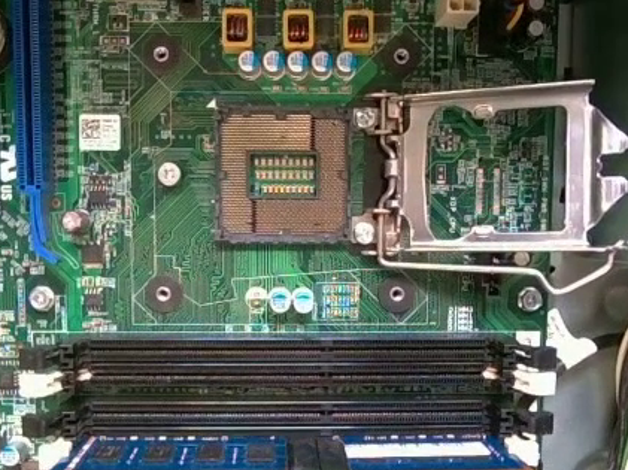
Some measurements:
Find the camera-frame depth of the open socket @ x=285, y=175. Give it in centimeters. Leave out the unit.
18.8
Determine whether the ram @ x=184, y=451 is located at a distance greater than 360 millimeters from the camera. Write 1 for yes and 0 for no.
0
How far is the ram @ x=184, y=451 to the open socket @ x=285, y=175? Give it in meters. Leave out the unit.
0.090
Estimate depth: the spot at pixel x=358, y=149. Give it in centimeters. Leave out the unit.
19.0
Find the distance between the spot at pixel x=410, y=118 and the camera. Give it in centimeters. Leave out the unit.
18.7
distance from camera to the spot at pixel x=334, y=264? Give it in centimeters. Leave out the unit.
19.1
